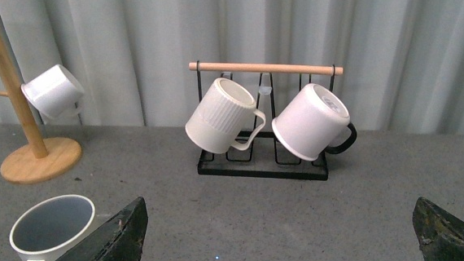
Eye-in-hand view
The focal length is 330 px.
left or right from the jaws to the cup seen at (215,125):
left
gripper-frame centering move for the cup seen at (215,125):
left 6 centimetres / down 17 centimetres
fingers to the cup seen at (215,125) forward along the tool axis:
36 centimetres
